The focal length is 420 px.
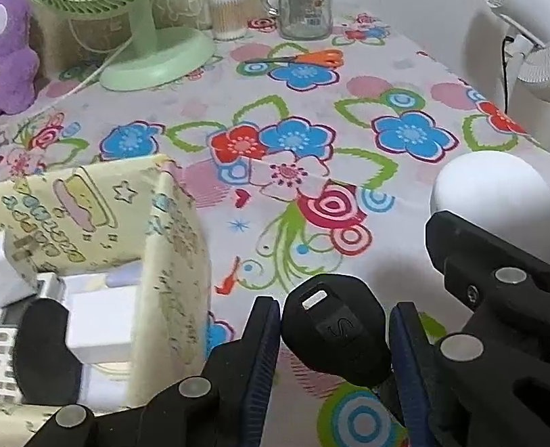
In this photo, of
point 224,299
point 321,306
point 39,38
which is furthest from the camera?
point 39,38

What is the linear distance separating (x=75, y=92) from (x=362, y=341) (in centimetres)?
56.2

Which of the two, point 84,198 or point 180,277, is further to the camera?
point 84,198

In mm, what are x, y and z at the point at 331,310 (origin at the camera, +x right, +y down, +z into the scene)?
(16, 26, 119)

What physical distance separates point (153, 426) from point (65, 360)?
19.4 centimetres

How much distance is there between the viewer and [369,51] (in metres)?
0.51

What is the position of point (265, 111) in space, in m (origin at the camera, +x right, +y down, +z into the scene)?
(-0.011, -0.117, 0.428)

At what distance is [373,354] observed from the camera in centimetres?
11.0

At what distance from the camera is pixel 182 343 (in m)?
0.19

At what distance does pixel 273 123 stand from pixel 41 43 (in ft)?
1.49

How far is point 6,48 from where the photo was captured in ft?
1.52

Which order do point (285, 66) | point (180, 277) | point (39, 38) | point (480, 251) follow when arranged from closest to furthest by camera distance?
point (480, 251), point (180, 277), point (285, 66), point (39, 38)

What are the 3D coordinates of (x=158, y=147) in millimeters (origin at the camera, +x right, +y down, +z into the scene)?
(-118, -74, 403)

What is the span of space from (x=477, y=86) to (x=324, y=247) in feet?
2.68

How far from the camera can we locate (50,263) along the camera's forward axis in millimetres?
270

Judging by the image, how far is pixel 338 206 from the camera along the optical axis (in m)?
0.32

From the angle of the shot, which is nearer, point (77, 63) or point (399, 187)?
point (399, 187)

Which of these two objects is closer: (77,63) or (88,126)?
(88,126)

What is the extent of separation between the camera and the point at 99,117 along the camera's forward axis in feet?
1.52

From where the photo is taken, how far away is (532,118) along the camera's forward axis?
40.49 inches

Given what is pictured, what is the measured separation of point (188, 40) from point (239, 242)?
0.37 m

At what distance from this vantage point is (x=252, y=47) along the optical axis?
552 mm

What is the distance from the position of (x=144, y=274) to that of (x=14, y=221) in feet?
0.47
